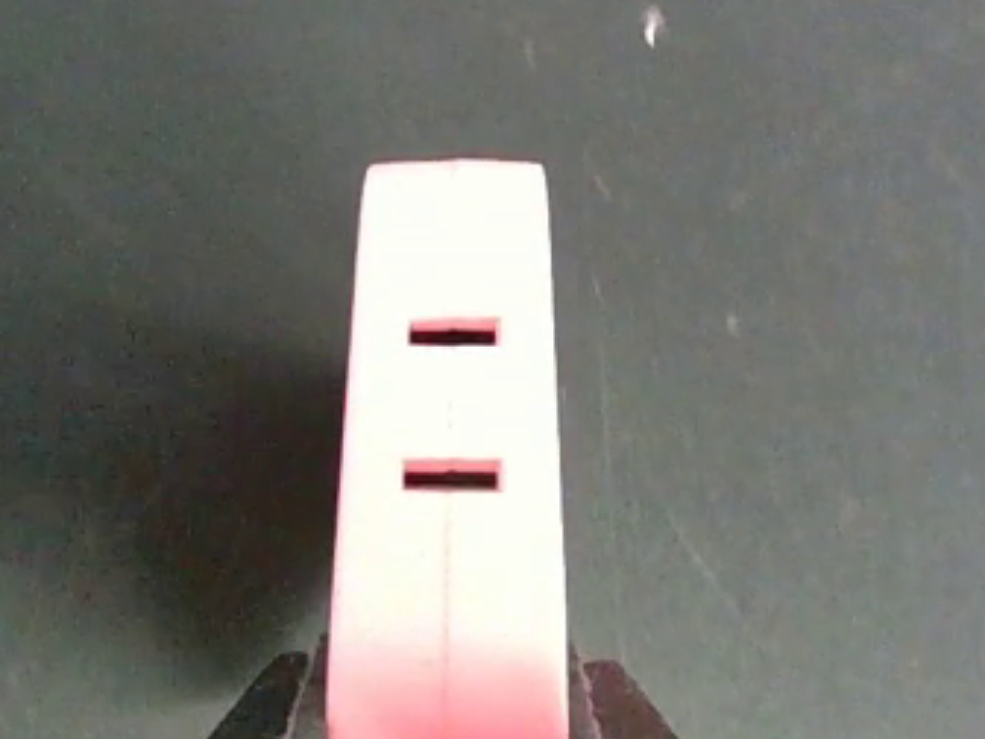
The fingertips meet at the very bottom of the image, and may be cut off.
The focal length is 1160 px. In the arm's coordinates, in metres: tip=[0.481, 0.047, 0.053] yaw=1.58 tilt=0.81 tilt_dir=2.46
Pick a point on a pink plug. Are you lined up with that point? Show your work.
Pink plug: pixel (444, 491)
Spot straight below the gripper: (228, 653)
Error right in the picture ≈ -0.008 m, after correcting for the viewing angle (in raw pixels, the point is right of the landing spot)
Error up in the picture ≈ 0.018 m
Picture right, in the arm's axes = (cos(yaw), sin(yaw)) = (cos(1.58), sin(1.58)) = (-0.009, 1.000)
Picture up, in the arm's axes = (-sin(yaw), cos(yaw)) = (-1.000, -0.009)
Move = error right * picture right + error up * picture up = -0.008 * (-0.009, 1.000) + 0.018 * (-1.000, -0.009) = (-0.018, -0.008) m
Goal = tip + move = (0.481, 0.047) + (-0.018, -0.008) = (0.463, 0.039) m
Distance to move = sqrt((-0.018)^2 + (-0.008)^2) = 0.01970 m
Lined up (within 0.02 m)? 0.01970 < 0.02, so yes
